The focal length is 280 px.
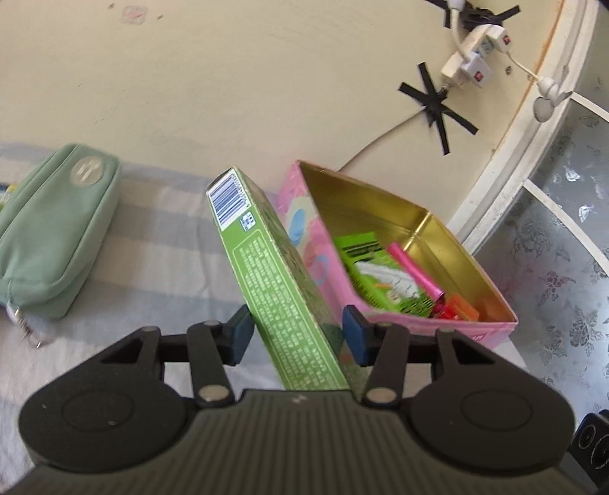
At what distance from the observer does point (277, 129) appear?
0.406 meters

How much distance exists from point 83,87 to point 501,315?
2.269ft

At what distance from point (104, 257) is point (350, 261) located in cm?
24.4

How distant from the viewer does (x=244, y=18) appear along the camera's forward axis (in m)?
0.281

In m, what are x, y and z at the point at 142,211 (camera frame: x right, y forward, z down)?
(-0.176, 0.290, -0.038)

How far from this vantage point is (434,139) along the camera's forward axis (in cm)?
48.3

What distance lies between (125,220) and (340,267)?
22.7 cm

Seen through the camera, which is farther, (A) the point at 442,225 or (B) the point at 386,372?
(A) the point at 442,225

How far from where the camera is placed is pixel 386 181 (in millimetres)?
524

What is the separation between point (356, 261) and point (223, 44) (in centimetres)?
32.7

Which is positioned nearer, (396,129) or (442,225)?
(396,129)

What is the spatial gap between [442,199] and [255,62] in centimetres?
50.3

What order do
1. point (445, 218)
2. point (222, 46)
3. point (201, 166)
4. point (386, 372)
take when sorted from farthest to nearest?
point (445, 218)
point (201, 166)
point (222, 46)
point (386, 372)

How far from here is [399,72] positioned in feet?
1.248

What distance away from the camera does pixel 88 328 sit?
0.529ft

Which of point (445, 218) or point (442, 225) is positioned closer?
point (442, 225)

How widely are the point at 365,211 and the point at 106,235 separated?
42.7 centimetres

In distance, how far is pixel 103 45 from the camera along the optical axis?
242 millimetres

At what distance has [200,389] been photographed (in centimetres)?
6.1

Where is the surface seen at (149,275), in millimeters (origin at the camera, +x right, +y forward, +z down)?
(-130, 227, 27)

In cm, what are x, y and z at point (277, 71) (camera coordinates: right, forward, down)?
(-2.8, 34.6, -24.4)

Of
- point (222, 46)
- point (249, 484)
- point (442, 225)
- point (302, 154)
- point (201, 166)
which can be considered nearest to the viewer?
point (249, 484)

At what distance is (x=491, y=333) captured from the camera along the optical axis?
0.256m
